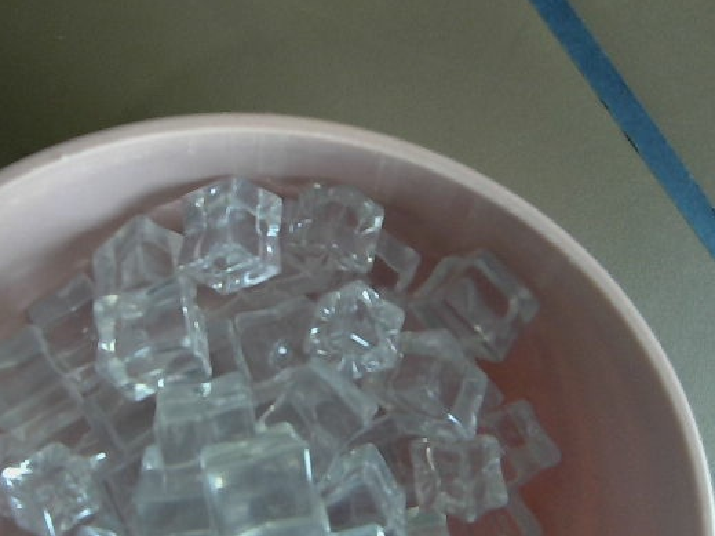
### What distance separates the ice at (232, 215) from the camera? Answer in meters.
Roughly 0.165 m

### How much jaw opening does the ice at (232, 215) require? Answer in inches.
Roughly 1.0 in

